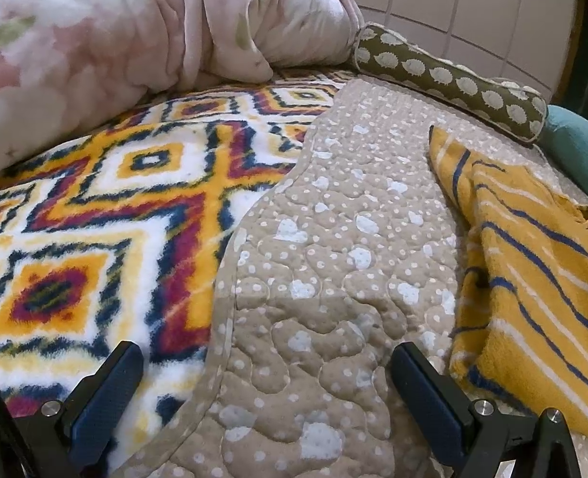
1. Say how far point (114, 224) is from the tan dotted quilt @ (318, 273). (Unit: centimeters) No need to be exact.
12 cm
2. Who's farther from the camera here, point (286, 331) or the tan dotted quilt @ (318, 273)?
the tan dotted quilt @ (318, 273)
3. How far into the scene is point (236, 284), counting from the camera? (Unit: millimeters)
126 mm
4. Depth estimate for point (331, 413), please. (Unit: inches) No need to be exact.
3 in
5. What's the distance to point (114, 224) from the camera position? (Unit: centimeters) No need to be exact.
15 cm
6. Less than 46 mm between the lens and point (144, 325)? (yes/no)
no
